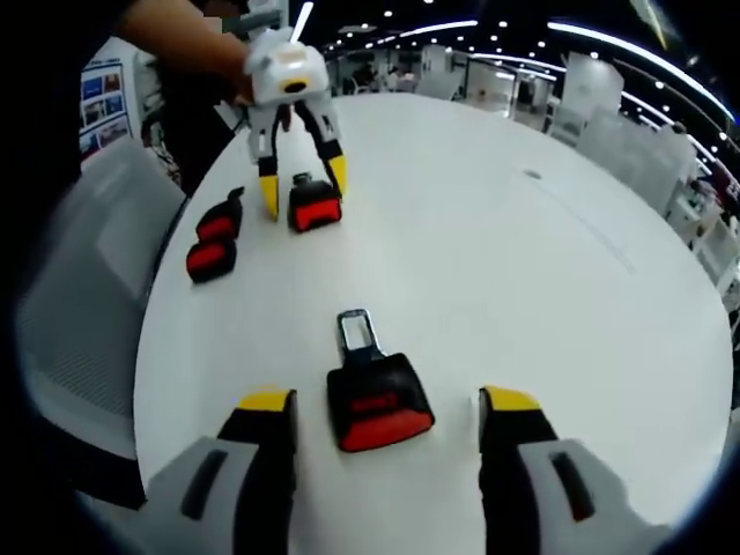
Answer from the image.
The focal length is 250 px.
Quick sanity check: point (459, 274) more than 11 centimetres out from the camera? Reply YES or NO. YES
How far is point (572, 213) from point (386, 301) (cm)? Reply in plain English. Somewhere around 33.5 centimetres.
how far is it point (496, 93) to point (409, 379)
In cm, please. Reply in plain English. They're about 630.3 centimetres apart.
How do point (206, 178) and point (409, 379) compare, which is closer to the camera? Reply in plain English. I'd say point (409, 379).
